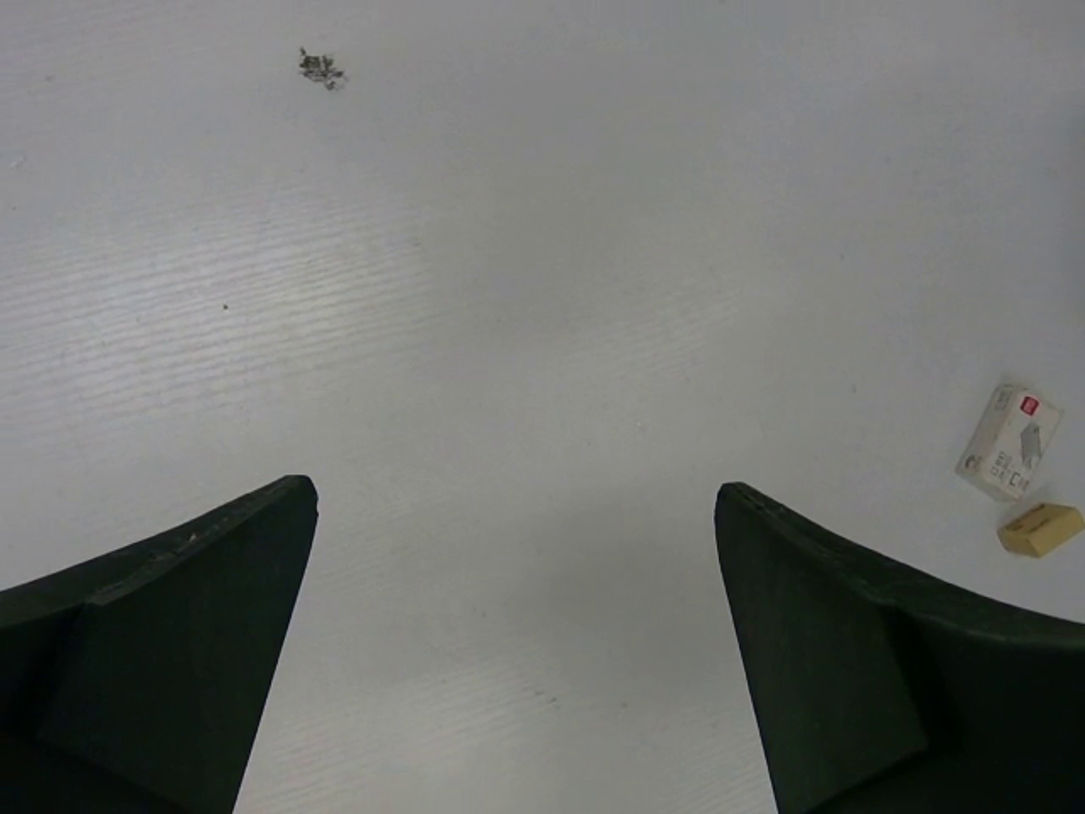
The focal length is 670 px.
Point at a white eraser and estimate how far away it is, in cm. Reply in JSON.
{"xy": [1009, 441], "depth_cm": 33.8}
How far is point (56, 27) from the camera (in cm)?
28.3
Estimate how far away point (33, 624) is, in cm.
6.8
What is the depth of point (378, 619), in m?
0.306
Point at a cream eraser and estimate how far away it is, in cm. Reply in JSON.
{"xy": [1038, 528], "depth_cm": 33.8}
